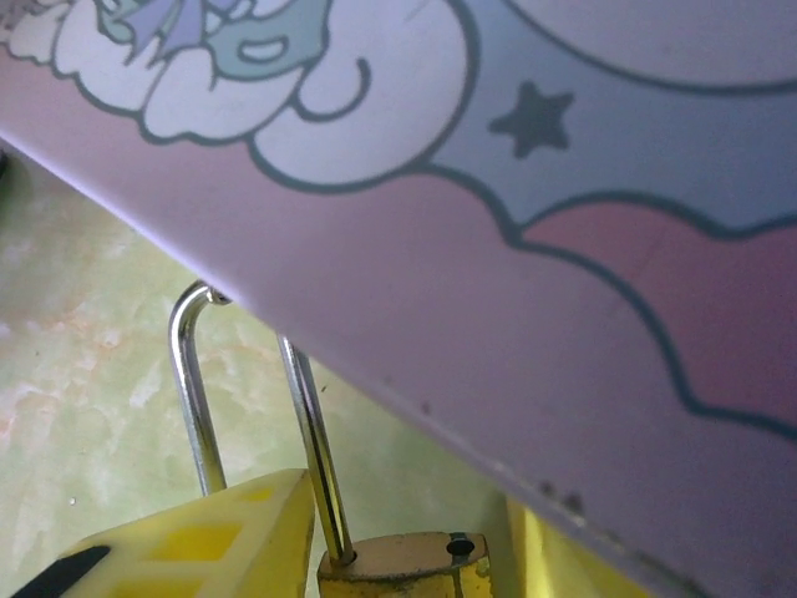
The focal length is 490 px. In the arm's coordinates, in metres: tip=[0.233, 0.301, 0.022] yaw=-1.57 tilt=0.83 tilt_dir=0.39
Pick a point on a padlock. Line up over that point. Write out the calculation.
Padlock: at (399, 567)
Spot straight below the gripper: (432, 486)
Gap right in the picture ≈ 0.002 m
Gap up in the picture ≈ -0.011 m
Picture right, in the arm's axes = (cos(yaw), sin(yaw)) = (cos(-1.57), sin(-1.57)) = (0.001, -1.000)
Picture up, in the arm's axes = (-sin(yaw), cos(yaw)) = (1.000, 0.001)
Move = gap right · picture right + gap up · picture up = 0.002 · (0.001, -1.000) + (-0.011) · (1.000, 0.001) = (-0.011, -0.002) m
New position = tip + move = (0.233, 0.301) + (-0.011, -0.002) = (0.222, 0.299) m
Distance to move = √((-0.011)² + (-0.002)²) = 0.011 m
Already lined up (within 0.02 m)? 0.011 < 0.02, so yes
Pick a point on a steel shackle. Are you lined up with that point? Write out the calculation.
Steel shackle: at (309, 424)
Spot straight below the gripper: (432, 486)
Gap right in the picture ≈ -0.012 m
Gap up in the picture ≈ 0.012 m
Picture right, in the arm's axes = (cos(yaw), sin(yaw)) = (cos(-1.57), sin(-1.57)) = (0.001, -1.000)
Picture up, in the arm's axes = (-sin(yaw), cos(yaw)) = (1.000, 0.001)
Move = gap right · picture right + gap up · picture up = -0.012 · (0.001, -1.000) + 0.012 · (1.000, 0.001) = (0.012, 0.012) m
New position = tip + move = (0.233, 0.301) + (0.012, 0.012) = (0.245, 0.313) m
Distance to move = √(0.012² + 0.012²) = 0.017 m
Lined up (within 0.02 m)? 0.017 < 0.02, so yes
